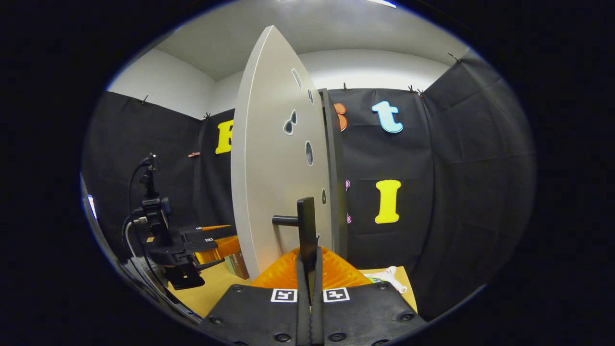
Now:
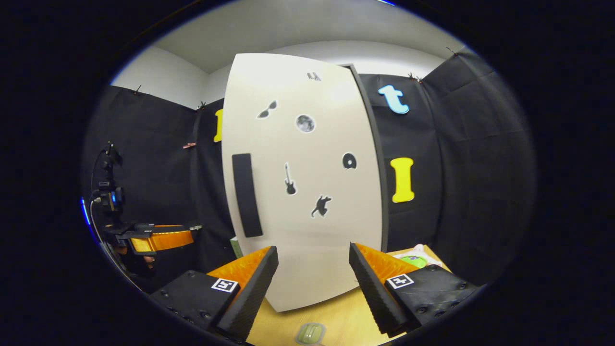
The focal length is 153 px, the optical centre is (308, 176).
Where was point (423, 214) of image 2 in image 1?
[407, 237]
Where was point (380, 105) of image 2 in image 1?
[371, 124]
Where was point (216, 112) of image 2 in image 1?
[219, 125]
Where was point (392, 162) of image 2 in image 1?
[377, 184]
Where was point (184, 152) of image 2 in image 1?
[189, 160]
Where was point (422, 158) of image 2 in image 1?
[413, 181]
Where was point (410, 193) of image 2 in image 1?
[394, 216]
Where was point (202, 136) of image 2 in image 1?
[205, 146]
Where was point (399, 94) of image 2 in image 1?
[395, 111]
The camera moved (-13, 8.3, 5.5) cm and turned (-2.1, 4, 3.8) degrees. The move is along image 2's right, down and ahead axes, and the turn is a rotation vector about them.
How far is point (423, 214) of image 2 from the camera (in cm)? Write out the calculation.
In image 1: (407, 237)
Lens distortion: too large to triangulate
Estimated depth ≈ 72.7 cm
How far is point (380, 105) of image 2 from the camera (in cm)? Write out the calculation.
In image 1: (371, 124)
Lens distortion: too large to triangulate
Estimated depth ≈ 75.6 cm
